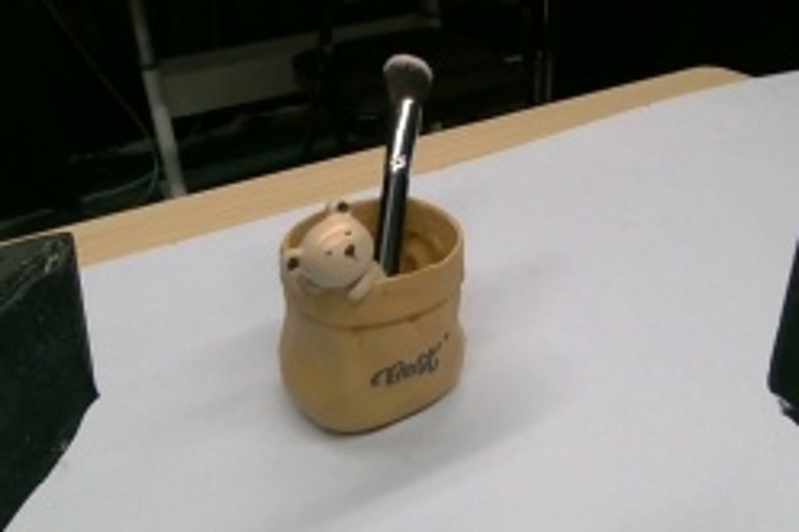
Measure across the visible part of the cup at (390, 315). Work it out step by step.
True span ≈ 7.1 cm
Edges: (286, 319), (457, 313)
Span in pixels = sqrt((457 - 286)^2 + (319 - 313)^2) = 171 px
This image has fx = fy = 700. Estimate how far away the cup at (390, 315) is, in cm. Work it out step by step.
Distance = focal length * true span / span in pixels = 700 * 7.1 / 171 = 29.1 cm
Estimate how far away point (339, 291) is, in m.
0.262
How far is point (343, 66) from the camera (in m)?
1.353
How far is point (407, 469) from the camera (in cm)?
28.1
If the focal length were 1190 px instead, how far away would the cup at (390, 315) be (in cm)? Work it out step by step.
Distance = focal length * true span / span in pixels = 1190 * 7.1 / 171 = 49.4 cm
